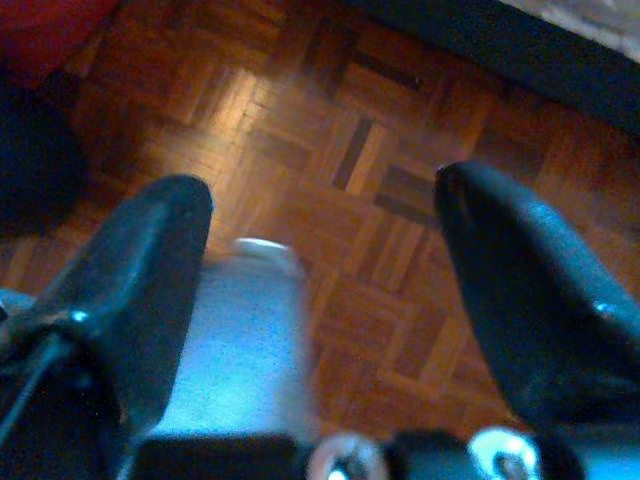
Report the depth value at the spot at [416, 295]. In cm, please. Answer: 71 centimeters
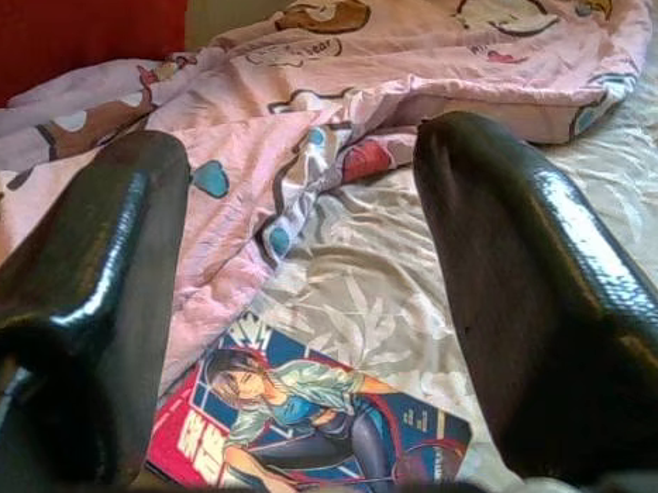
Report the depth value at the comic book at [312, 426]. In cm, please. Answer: 41 centimeters
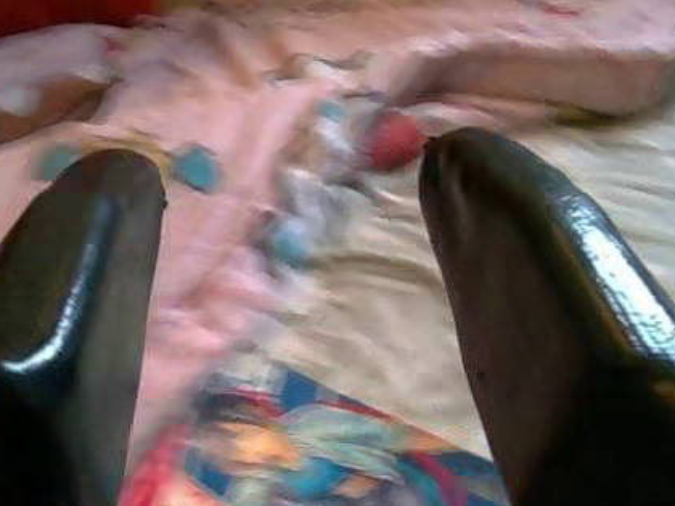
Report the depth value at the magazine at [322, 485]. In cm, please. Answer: 34 centimeters
